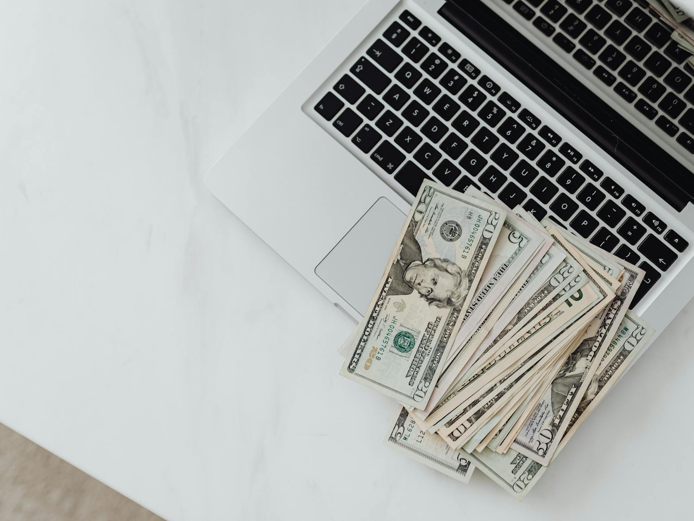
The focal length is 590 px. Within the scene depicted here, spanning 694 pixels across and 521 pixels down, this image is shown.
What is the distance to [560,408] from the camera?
0.63 m

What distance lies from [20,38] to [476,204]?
58cm

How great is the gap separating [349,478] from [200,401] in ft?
0.60

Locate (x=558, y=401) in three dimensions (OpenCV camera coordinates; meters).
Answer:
(0.22, 0.15, 0.63)

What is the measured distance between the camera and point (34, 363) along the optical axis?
66 cm

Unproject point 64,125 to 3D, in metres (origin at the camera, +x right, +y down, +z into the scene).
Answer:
(-0.34, -0.16, 0.70)

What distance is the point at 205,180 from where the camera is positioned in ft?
2.20

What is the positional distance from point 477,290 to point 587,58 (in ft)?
0.94

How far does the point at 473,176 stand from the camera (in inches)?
25.9

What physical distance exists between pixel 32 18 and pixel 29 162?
0.18m

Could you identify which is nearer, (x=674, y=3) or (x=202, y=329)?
(x=674, y=3)

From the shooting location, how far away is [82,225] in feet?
2.24

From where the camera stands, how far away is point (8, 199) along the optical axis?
690 mm

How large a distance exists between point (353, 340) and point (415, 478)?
0.17 m

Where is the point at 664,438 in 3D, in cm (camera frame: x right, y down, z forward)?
(35, 19, 66)

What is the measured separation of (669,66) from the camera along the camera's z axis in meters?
0.65

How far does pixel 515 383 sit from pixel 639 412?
6.0 inches

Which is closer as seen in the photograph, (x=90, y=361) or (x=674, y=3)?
(x=674, y=3)

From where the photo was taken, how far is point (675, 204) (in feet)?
2.11

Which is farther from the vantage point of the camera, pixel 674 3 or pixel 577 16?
pixel 577 16

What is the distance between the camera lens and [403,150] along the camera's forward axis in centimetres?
66
